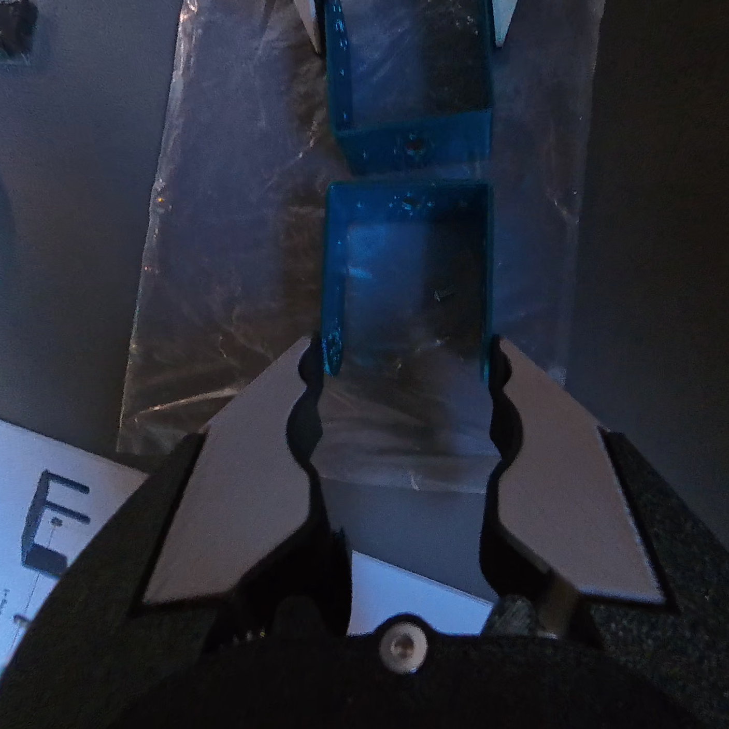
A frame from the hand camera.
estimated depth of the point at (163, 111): 0.19 m.
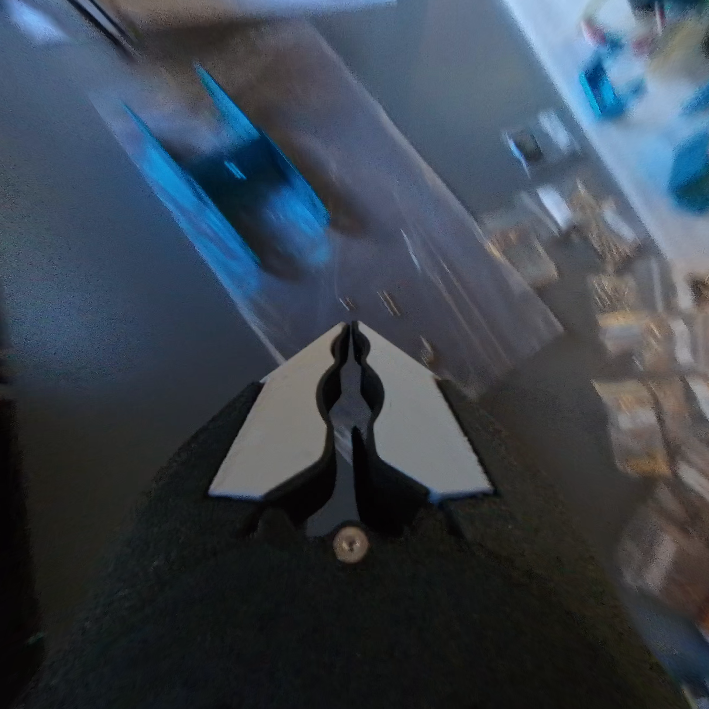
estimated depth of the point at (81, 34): 0.22 m.
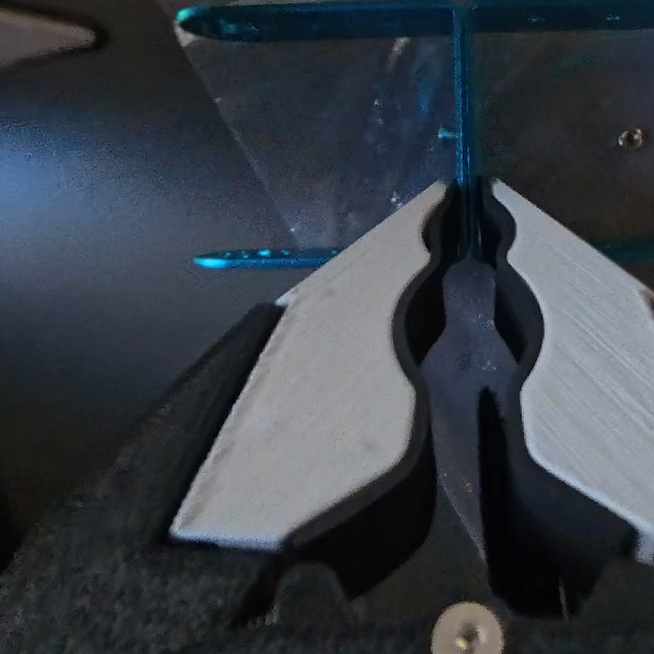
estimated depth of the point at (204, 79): 0.17 m.
